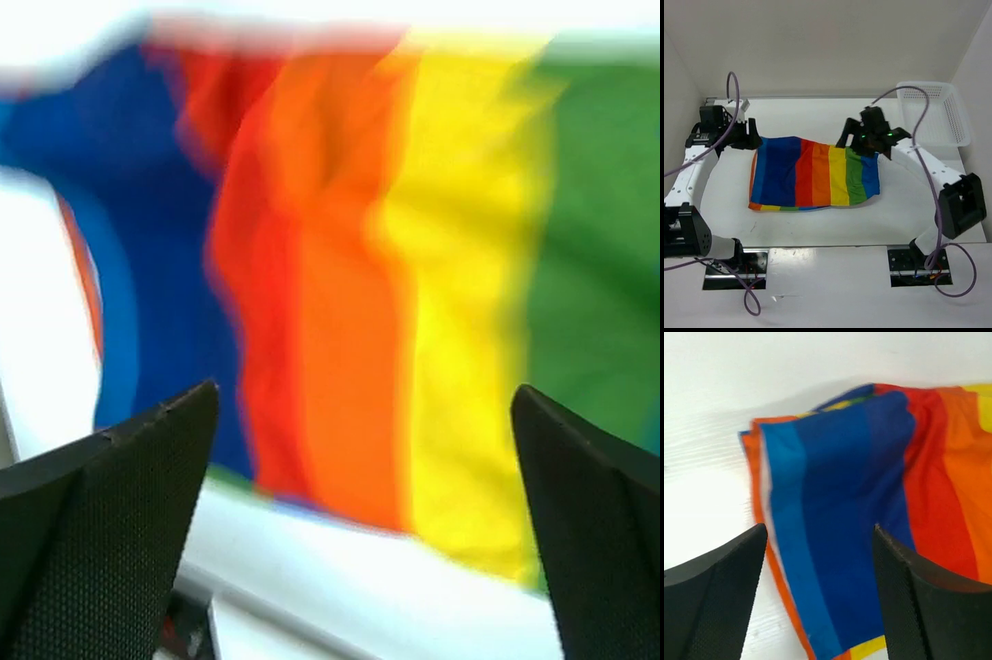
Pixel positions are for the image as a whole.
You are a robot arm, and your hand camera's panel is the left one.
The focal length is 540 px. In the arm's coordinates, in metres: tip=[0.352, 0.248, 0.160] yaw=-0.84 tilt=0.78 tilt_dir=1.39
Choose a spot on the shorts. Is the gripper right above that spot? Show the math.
Shorts: pixel (414, 275)
Spot straight below the gripper: (505, 307)
Error right in the picture: about -0.047 m
Error up in the picture: about 0.010 m
Picture right, in the arm's axes = (cos(yaw), sin(yaw)) = (cos(-0.84), sin(-0.84)) = (0.667, -0.745)
Picture up, in the arm's axes = (-sin(yaw), cos(yaw)) = (0.745, 0.667)
Move = error right * picture right + error up * picture up = -0.047 * (0.667, -0.745) + 0.010 * (0.745, 0.667) = (-0.024, 0.042) m
Target = tip + move = (0.352, 0.248) + (-0.024, 0.042) = (0.328, 0.290) m
Length of the move = sqrt((-0.024)^2 + 0.042^2) = 0.048 m
Lined up (within 0.02 m)? 0.048 >= 0.02, so no
